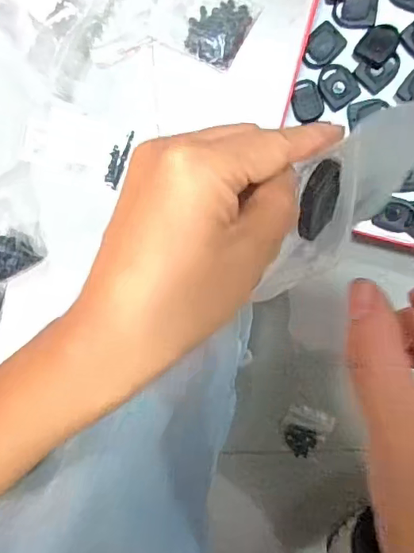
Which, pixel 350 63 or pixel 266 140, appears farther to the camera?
pixel 350 63

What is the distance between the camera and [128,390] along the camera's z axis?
183 millimetres

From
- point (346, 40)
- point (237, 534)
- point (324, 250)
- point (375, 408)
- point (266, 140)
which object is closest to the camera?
point (375, 408)

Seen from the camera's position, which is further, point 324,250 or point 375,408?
point 324,250

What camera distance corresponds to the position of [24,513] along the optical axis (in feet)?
0.590

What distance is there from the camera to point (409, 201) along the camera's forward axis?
49.3 centimetres

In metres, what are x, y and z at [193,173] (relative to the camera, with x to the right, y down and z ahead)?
(-0.004, -0.033, 0.163)

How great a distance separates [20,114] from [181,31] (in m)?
0.177

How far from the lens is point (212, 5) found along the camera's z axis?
1.604 feet

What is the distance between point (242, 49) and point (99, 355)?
0.409 meters

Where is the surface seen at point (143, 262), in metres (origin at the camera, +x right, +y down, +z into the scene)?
(-0.021, -0.005, 0.172)

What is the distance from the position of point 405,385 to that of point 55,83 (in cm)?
45.5

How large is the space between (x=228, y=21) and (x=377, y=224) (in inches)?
9.35

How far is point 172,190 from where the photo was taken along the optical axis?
16.5cm

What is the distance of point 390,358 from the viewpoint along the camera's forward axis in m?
0.161

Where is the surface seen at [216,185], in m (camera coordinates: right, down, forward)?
(0.003, -0.029, 0.167)

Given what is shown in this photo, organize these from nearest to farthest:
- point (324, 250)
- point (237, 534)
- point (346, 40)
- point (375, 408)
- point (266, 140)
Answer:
1. point (375, 408)
2. point (266, 140)
3. point (324, 250)
4. point (346, 40)
5. point (237, 534)

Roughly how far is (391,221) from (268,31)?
0.712 feet

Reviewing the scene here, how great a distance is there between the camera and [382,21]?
1.557 ft

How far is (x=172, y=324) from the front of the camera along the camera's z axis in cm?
17.7

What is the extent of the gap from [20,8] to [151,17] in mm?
121

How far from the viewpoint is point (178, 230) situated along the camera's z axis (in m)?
0.168

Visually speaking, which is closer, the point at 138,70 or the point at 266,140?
the point at 266,140
